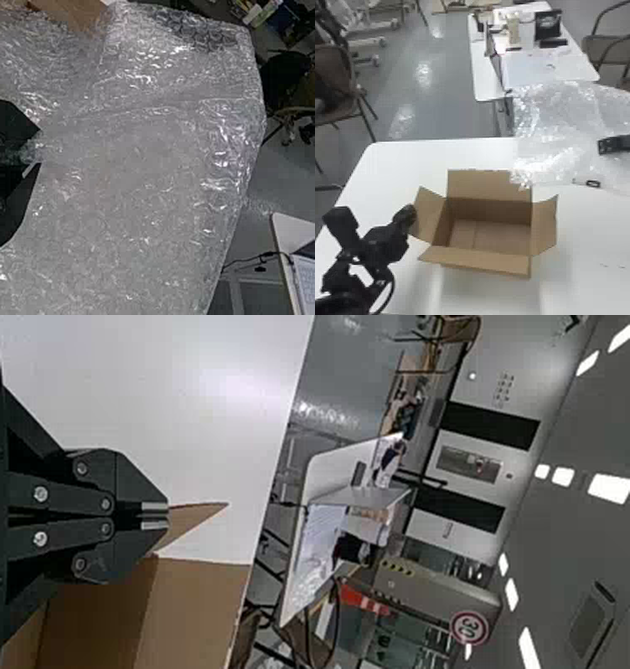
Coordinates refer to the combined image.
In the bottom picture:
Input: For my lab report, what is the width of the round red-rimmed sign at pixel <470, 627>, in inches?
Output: 17.3 in wide.
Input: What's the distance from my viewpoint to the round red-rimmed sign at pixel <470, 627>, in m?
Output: I'd estimate 4.584 m.
